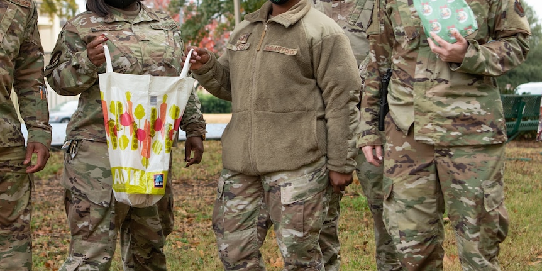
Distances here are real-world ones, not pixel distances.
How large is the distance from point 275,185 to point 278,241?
1.05 feet

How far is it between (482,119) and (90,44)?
2224mm

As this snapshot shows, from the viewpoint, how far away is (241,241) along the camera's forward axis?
202 inches

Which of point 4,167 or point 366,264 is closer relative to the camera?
point 4,167

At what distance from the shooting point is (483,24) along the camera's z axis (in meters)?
4.60

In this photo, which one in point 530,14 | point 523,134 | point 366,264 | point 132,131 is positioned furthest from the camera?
point 530,14

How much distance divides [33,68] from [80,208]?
0.92 m

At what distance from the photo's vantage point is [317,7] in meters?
6.24

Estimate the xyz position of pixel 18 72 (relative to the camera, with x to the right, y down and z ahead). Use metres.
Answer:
(-1.56, -0.39, 5.26)

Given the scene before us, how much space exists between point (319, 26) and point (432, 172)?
1.15 meters

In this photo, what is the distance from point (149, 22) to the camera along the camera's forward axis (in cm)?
529

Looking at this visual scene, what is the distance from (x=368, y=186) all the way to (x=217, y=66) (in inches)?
52.5

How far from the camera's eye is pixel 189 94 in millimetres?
5042

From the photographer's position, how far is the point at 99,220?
5.11 m

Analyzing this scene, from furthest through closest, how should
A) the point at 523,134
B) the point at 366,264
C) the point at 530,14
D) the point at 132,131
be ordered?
1. the point at 530,14
2. the point at 523,134
3. the point at 366,264
4. the point at 132,131

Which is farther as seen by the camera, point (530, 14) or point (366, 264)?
point (530, 14)

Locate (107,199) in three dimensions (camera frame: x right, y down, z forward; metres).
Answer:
(-0.97, 0.38, 5.07)

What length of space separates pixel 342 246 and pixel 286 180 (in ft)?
12.3

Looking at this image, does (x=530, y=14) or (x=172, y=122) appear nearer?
(x=172, y=122)

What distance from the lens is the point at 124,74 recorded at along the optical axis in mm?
4808

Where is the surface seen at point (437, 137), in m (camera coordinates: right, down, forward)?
(0.85, 0.01, 4.52)

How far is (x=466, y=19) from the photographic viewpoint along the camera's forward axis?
447cm

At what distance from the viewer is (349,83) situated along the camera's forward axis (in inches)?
201
